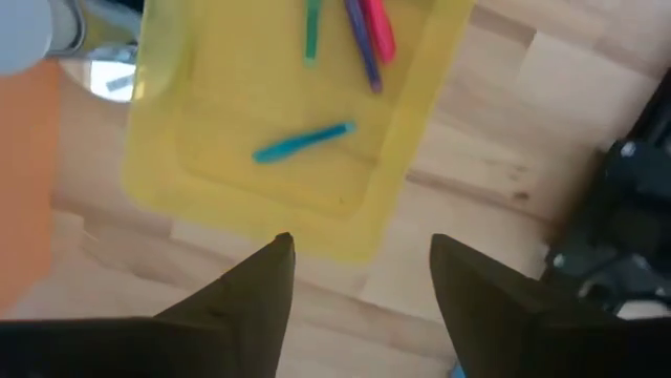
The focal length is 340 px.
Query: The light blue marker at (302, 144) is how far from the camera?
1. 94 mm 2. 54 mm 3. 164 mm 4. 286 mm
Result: 4.
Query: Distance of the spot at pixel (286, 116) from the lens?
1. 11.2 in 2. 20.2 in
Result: 1.
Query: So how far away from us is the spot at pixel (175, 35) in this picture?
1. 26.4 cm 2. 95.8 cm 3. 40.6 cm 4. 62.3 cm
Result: 1.
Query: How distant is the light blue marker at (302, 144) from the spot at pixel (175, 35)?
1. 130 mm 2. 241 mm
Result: 1.
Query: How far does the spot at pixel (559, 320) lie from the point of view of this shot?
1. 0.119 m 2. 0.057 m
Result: 2.
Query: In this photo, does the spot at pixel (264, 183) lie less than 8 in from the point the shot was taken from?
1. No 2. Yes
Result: 1.
